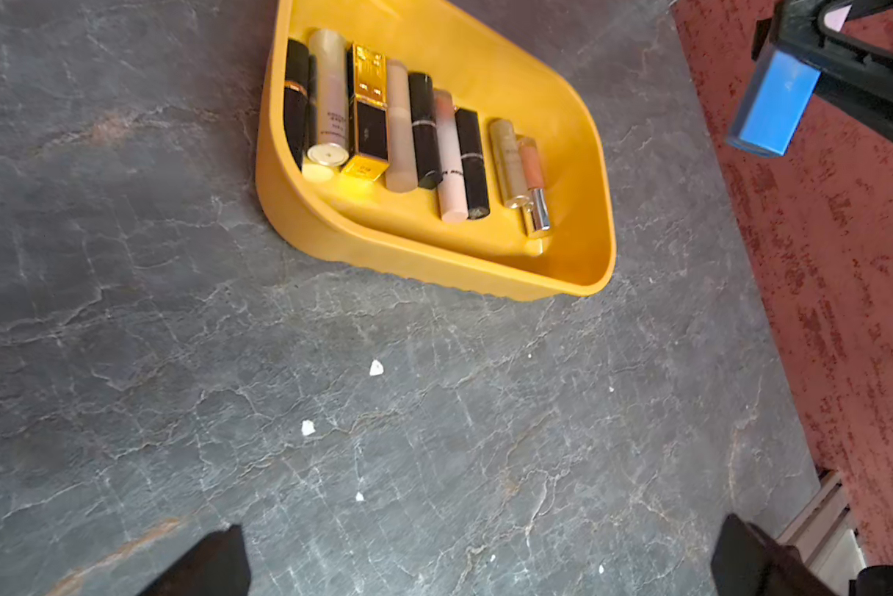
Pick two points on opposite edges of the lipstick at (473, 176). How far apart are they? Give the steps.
Physical span ≈ 8.0 cm
Opposite edges: (465, 109), (479, 218)
Apparent span = sqrt((479 - 465)^2 + (218 - 109)^2) = 110 px
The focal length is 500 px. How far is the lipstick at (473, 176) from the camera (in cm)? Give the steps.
Distance = focal length * physical span / apparent span = 500 * 8.0 / 110 = 36.4 cm
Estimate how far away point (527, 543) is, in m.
0.32
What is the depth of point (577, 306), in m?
0.42
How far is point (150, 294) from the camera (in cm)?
22.5
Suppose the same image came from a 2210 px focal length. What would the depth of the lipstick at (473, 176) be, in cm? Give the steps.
Distance = focal length * physical span / apparent span = 2210 * 8.0 / 110 = 160.7 cm
